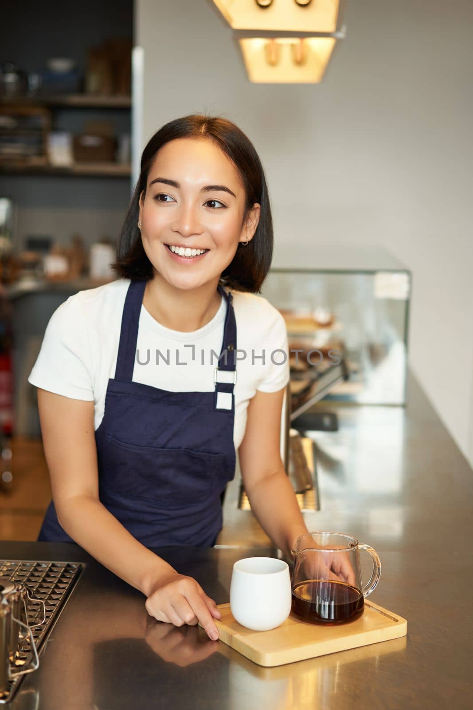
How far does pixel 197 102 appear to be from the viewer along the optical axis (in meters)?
3.21

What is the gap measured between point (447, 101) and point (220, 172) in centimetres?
227

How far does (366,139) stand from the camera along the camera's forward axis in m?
3.24

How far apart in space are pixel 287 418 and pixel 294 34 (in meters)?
0.78

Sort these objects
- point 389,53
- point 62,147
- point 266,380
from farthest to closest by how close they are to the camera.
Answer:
point 62,147 > point 389,53 > point 266,380

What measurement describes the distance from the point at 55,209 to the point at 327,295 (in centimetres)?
303

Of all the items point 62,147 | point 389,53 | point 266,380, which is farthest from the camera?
point 62,147

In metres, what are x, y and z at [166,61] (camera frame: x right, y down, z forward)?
(-0.29, -1.22, 3.19)

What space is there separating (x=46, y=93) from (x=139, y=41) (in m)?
1.63

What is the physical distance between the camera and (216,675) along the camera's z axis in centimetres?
86

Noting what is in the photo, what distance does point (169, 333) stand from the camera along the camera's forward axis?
1363mm

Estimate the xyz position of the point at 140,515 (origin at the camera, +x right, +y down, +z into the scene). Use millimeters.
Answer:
(-173, 291, 1392)

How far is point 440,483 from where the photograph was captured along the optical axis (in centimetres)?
172

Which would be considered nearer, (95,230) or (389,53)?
(389,53)

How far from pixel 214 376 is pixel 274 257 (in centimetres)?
114

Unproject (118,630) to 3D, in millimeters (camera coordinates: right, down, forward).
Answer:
(-148, 345, 964)

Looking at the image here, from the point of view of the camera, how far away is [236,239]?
4.33 ft

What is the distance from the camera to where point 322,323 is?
2.52m

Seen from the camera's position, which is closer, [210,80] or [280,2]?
[280,2]

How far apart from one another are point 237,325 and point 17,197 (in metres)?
3.90

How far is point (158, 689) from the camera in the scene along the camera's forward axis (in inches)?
32.5

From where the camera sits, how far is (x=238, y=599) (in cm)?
92

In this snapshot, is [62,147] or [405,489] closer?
[405,489]
